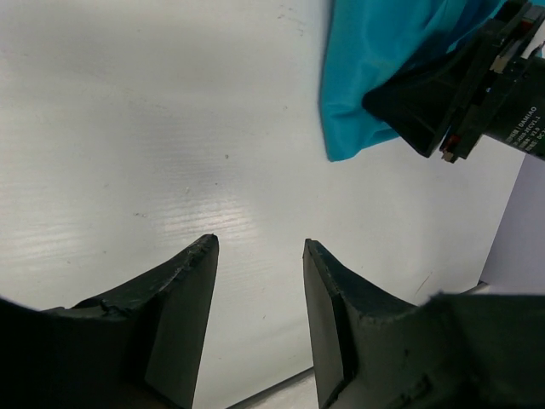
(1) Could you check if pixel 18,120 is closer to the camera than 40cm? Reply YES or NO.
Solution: YES
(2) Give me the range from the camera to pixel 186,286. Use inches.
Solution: I'd estimate 3.9in.
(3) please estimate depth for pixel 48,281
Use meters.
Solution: The camera is 0.216m from pixel 48,281.
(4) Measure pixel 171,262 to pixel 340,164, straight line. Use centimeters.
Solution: They're about 25.4cm apart.
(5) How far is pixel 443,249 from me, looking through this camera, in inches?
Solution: It's roughly 21.2in from the lens.
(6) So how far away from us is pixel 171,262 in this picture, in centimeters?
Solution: It's about 10.9cm away.
